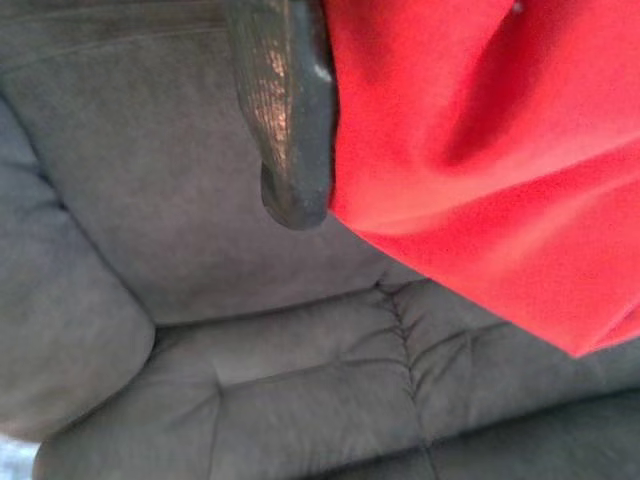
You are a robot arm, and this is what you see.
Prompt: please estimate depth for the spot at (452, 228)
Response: 8.2 cm.

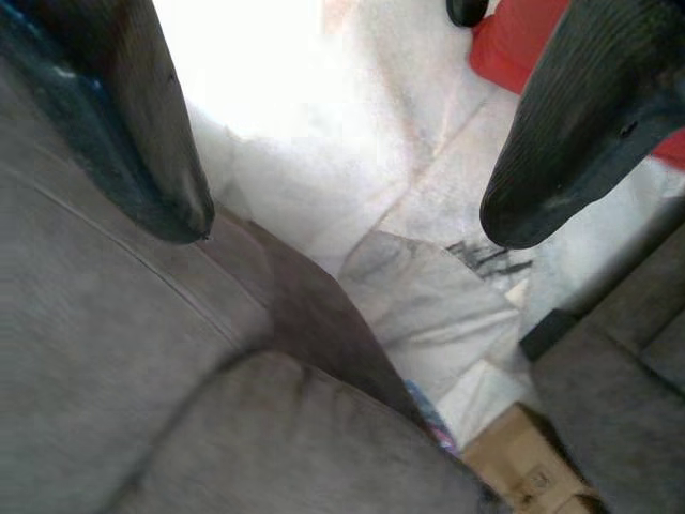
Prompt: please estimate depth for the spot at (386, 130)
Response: 69.4 cm.

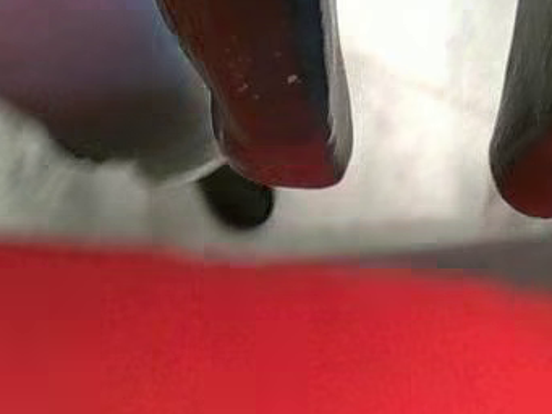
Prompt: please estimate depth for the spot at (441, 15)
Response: 64.1 cm.

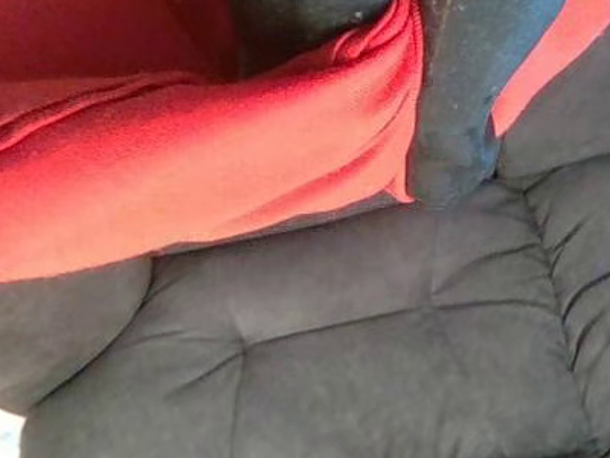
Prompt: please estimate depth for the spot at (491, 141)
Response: 7.9 cm.

